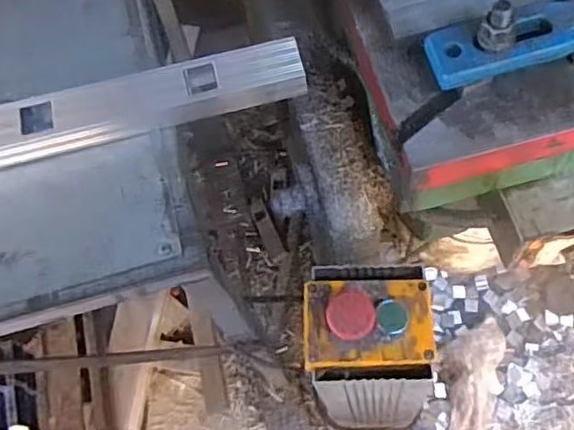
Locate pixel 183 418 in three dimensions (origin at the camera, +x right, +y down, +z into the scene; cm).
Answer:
(-19.7, 38.8, 127.5)

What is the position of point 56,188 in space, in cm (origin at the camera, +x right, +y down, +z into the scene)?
(-18.1, -2.3, 50.6)

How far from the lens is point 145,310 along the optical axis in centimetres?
124.9

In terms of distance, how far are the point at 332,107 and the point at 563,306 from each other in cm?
73.4

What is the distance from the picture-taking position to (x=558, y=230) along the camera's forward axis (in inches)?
22.90

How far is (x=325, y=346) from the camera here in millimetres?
534

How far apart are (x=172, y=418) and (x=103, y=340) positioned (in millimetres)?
223

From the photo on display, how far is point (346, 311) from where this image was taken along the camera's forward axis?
1.698 ft

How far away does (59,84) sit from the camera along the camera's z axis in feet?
1.804

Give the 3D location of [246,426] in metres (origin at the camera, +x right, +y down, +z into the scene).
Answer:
(-0.074, 0.400, 1.258)

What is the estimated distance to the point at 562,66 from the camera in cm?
53.8

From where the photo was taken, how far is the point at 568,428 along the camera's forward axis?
1.209 metres

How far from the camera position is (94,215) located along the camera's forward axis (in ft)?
1.637

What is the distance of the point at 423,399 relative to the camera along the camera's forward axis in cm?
124.6

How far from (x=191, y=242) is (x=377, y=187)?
374 mm
